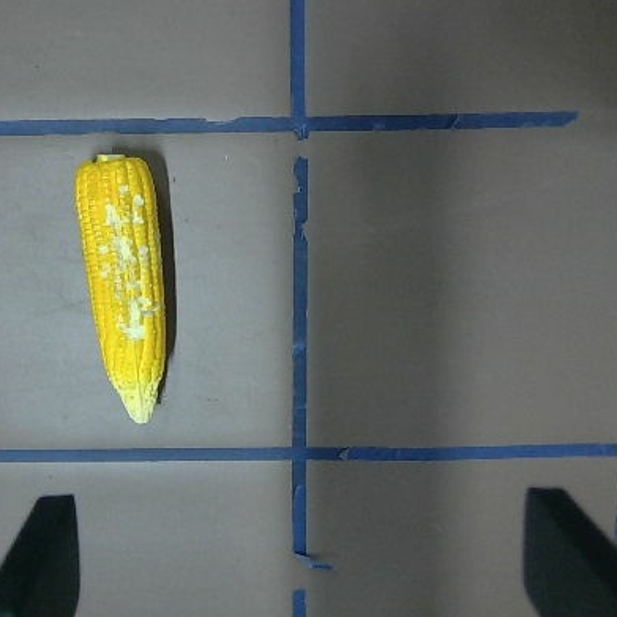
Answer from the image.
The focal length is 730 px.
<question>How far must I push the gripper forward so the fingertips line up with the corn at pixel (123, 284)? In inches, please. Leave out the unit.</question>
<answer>12.0</answer>
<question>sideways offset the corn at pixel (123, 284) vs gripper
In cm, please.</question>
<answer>left 8.7</answer>
